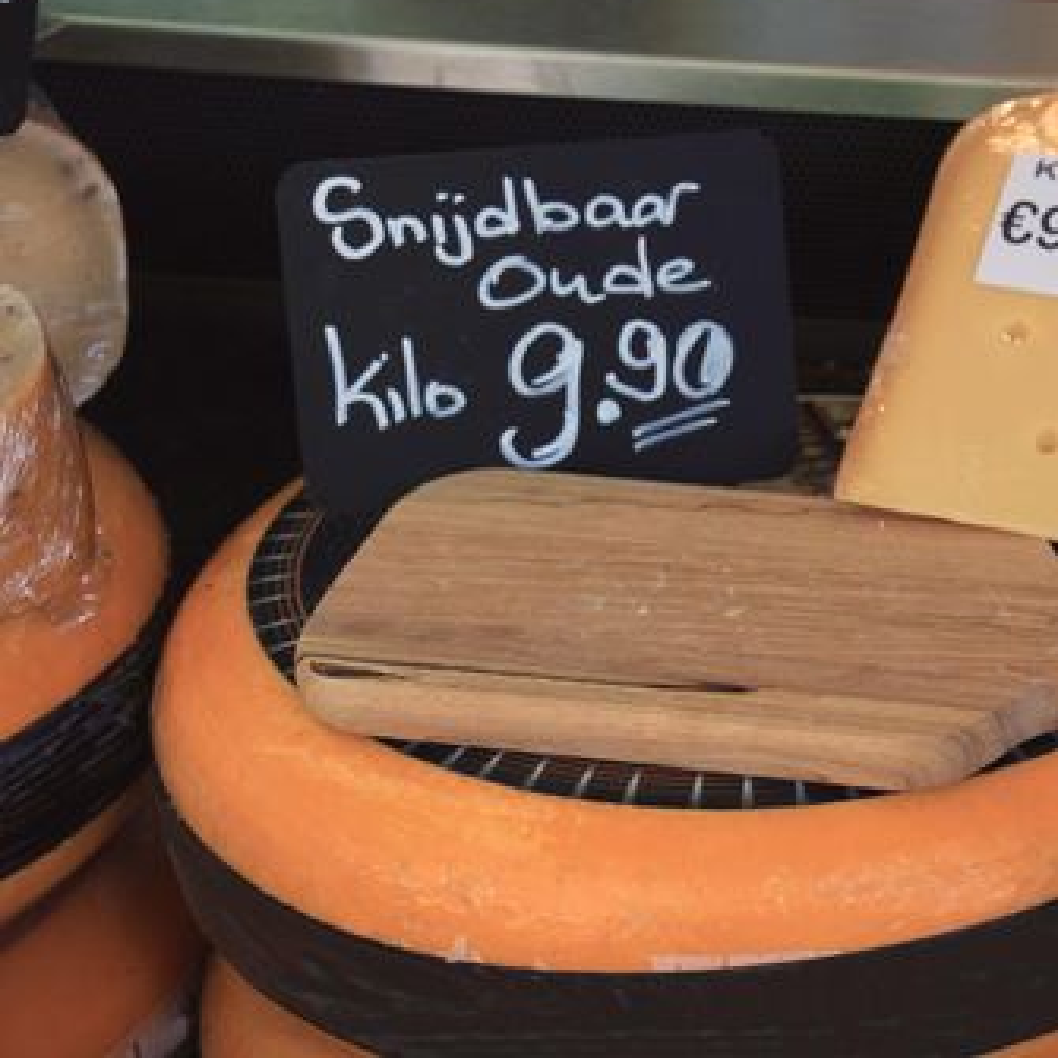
Give me the longest visible dimension of the black chalkboard sign at pixel 538,311.
[A] 0.168 m [B] 0.295 m
A
Camera distance of the black chalkboard sign at pixel 538,311?
[A] 2.837 m [B] 1.029 m [C] 1.708 m
B
Where along the depth axis is the wooden cutting board at pixel 743,633, counting from the camera?
[A] 0.937 m [B] 0.497 m
A
